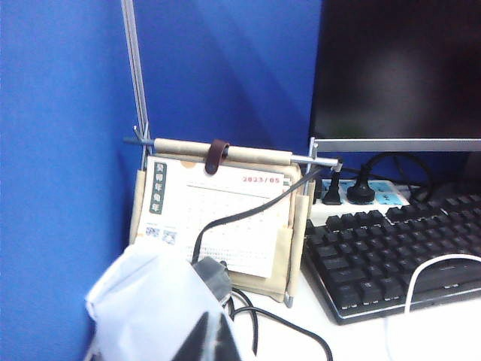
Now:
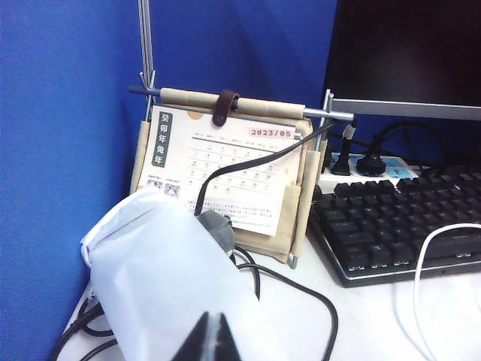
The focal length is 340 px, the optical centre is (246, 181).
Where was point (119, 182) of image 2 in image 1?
[118, 229]
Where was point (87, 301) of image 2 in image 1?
[94, 357]
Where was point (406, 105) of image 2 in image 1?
[389, 142]
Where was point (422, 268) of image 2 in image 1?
[412, 302]
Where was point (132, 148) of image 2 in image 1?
[130, 192]
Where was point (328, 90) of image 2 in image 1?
[312, 138]
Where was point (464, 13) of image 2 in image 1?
[440, 54]
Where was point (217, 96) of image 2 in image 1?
[208, 146]
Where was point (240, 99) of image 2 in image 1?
[230, 148]
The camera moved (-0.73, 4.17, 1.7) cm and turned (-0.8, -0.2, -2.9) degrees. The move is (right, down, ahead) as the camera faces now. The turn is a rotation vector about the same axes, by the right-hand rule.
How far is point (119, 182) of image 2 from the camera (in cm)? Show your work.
In image 1: (118, 229)
Lens distortion: small
Without the rotation = (118, 229) rotated by (0.8, 0.2, 2.9) degrees = (117, 218)
Shift in y = 218 - 182 = 36 px
Pixels from centre = 218 - 181 = 37 px
Depth = (focal length * move down - pixels from centre * move ahead) / shift = (340 * 4.17 - 37 * 1.7) / 36 = (1417.8 - 62.9) / 36 = 1354.9 / 36 = 37.6 cm
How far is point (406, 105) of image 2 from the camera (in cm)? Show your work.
In image 1: (389, 142)
Lens distortion: small
Without the rotation = (389, 142) rotated by (0.8, 0.2, 2.9) degrees = (393, 144)
Shift in y = 144 - 105 = 39 px
Pixels from centre = 144 - 181 = -37 px
Depth = (focal length * move down - pixels from centre * move ahead) / shift = (340 * 4.17 - (-37) * 1.7) / 39 = (1417.8 - (-62.9)) / 39 = 1480.7 / 39 = 38.0 cm
